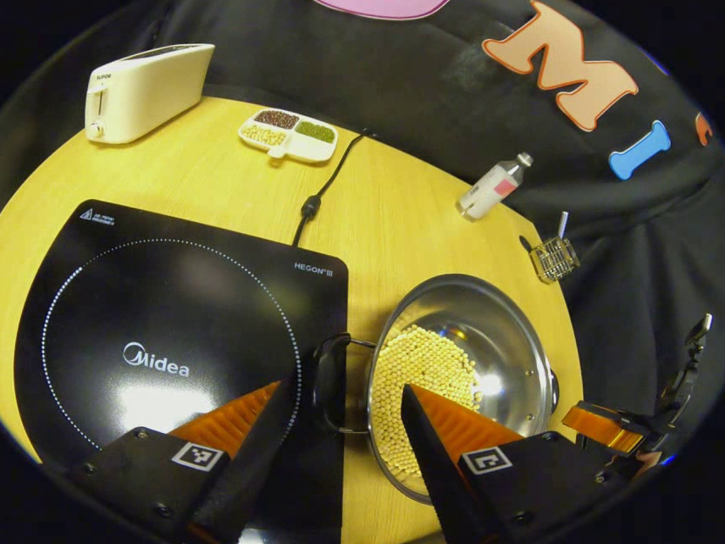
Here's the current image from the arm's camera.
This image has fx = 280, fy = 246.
Give me the difference in range between point (484,375) and the single induction cooktop at (163,347), the first being farther. In centimetres, please. Number only.
=> 14.7
Which is nearer in depth, point (308,125) or point (440,341)?
=> point (440,341)
I want to know how far point (312,444) is from the camera. In centimetres, please. Number only.
=> 14.6
